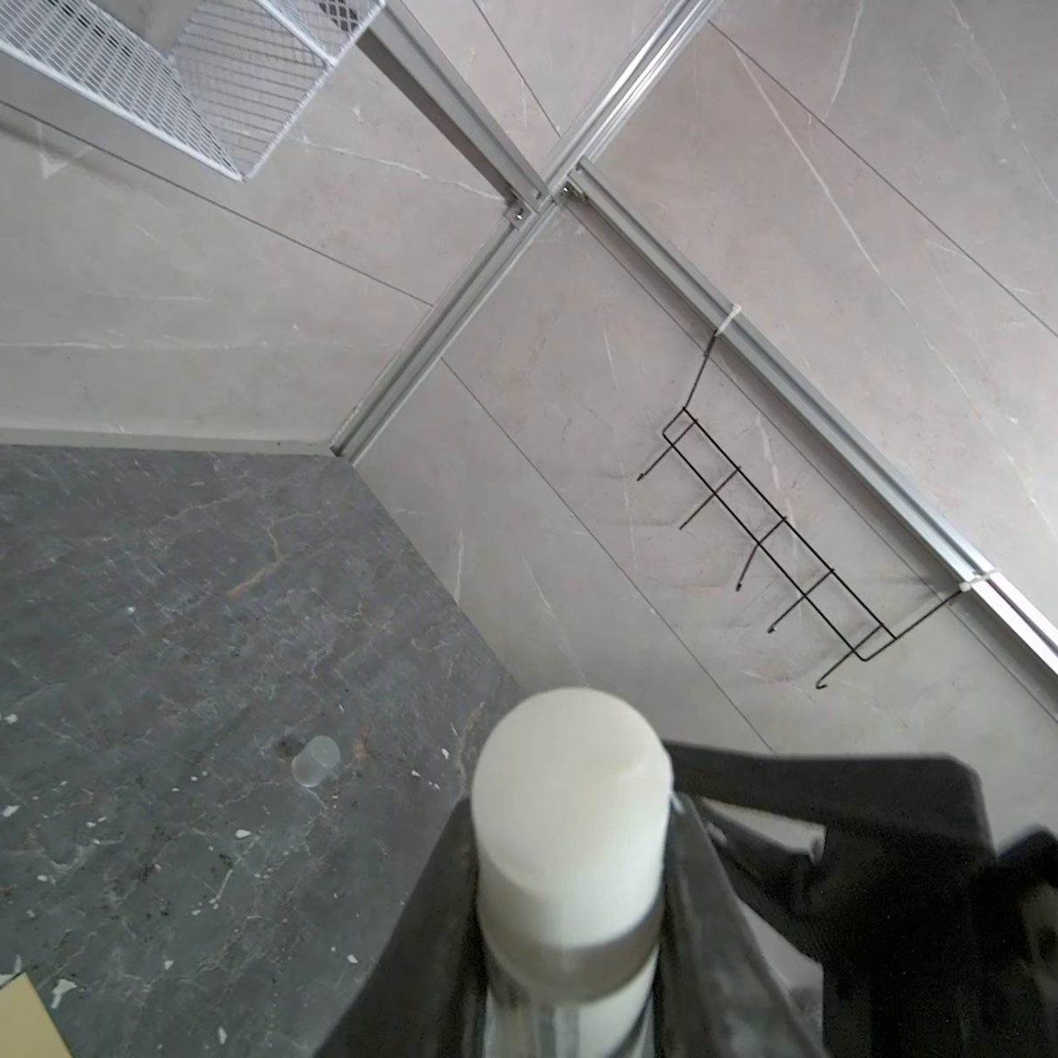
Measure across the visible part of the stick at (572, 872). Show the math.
Actual span ≈ 2.0 cm
Edges: (477, 872), (663, 872)
Span in pixels = 663 - 477 = 186 px
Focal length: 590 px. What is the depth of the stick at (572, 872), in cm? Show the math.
Distance = focal length · actual span / span in pixels = 590 · 2.0 / 186 = 6.3 cm
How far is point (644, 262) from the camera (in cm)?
73.4
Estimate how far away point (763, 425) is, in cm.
69.8
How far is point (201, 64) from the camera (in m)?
0.36
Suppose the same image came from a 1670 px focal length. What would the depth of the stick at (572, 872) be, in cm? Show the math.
Distance = focal length · actual span / span in pixels = 1670 · 2.0 / 186 = 18.0 cm
